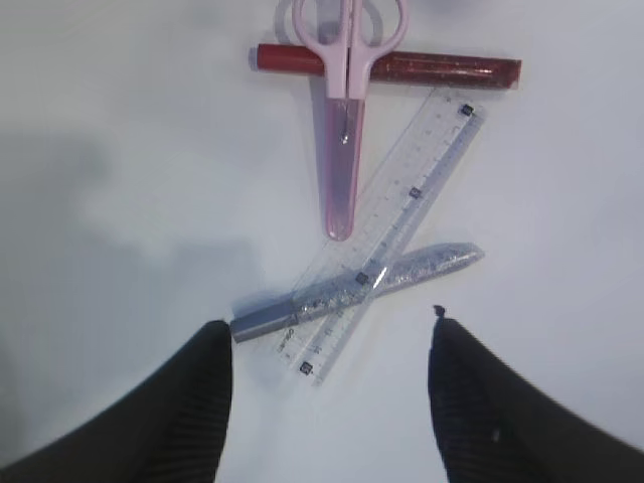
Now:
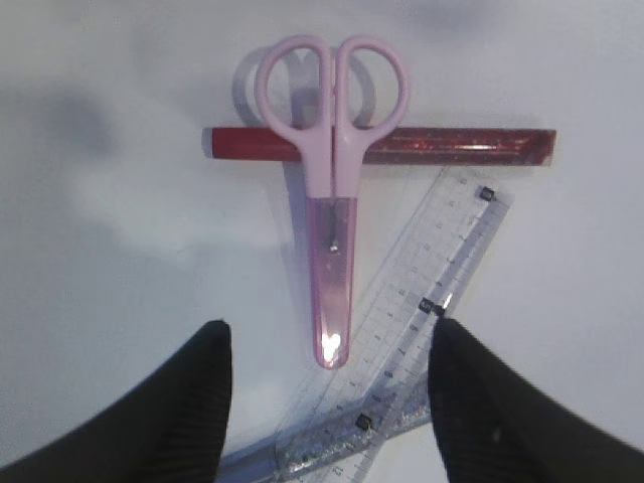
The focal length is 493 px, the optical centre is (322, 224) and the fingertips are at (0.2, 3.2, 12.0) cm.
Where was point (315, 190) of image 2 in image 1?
[333, 92]
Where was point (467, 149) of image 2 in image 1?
[451, 71]
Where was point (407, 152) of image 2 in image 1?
[404, 70]
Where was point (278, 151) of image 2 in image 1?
[306, 65]
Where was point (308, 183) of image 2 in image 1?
[328, 86]
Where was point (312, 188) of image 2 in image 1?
[331, 90]
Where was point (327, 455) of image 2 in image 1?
[332, 302]
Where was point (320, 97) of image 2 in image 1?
[340, 23]
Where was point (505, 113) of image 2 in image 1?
[482, 45]
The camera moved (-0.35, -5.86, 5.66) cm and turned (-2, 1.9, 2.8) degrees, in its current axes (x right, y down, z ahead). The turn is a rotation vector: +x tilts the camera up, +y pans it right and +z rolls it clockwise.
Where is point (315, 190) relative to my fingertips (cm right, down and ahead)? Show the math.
Same point in image 1: (333, 92)
Lens distortion: small
Without the rotation = (333, 92) rotated by (2, -1.9, -2.8) degrees = (310, 73)
Parallax in y = 73 - 190 = -117 px
Pixels from centre = 73 - 224 = -151 px
Depth = (focal length * move down - pixels from centre * move ahead) / parallax = (493 * (-5.86) - (-151) * 5.66) / (-117) = (-2888.98 - (-854.66)) / (-117) = -2034.32 / (-117) = 17.4 cm
Right of the camera = (x - centre x) * depth / focal length = (315 - 322) * 17.4 / 493 = -0.2 cm
Down from the camera = (y - centre y) * depth / focal length = (190 - 224) * 17.4 / 493 = -1.2 cm
From the fingertips = (right, down, depth) - fingertips = (-0.2, -1.2, 17.4) - (0.2, 3.2, 12.0) = (-0.4, -4.4, 5.4) cm
Would the fingertips close on that exact spot? no
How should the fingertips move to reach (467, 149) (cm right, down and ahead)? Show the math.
Same point in image 1: (451, 71)
Lens distortion: small
Without the rotation = (451, 71) rotated by (2, -1.9, -2.8) degrees = (427, 47)
Parallax in y = 47 - 149 = -102 px
Pixels from centre = 47 - 224 = -177 px
Depth = (focal length * move down - pixels from centre * move ahead) / parallax = (493 * (-5.86) - (-177) * 5.66) / (-102) = (-2888.98 - (-1001.82)) / (-102) = -1887.16 / (-102) = 18.5 cm
Right of the camera = (x - centre x) * depth / focal length = (467 - 322) * 18.5 / 493 = 5.4 cm
Down from the camera = (y - centre y) * depth / focal length = (149 - 224) * 18.5 / 493 = -2.8 cm
From the fingertips = (right, down, depth) - fingertips = (5.4, -2.8, 18.5) - (0.2, 3.2, 12.0) = (5.2, -6.0, 6.5) cm
Would the fingertips close on that exact spot? no
